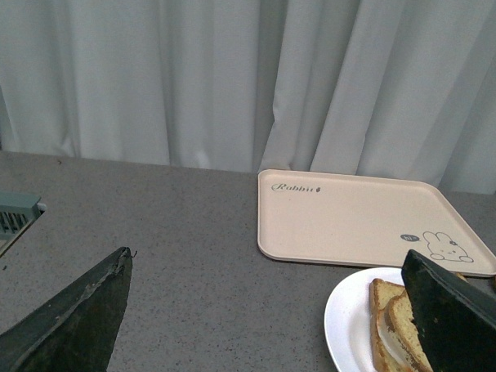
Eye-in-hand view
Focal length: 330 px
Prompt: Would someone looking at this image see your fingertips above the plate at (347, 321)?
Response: Yes

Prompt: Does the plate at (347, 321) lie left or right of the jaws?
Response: Right

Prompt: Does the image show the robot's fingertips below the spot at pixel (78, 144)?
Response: Yes

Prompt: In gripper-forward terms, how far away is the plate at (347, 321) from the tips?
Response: 18.3 cm

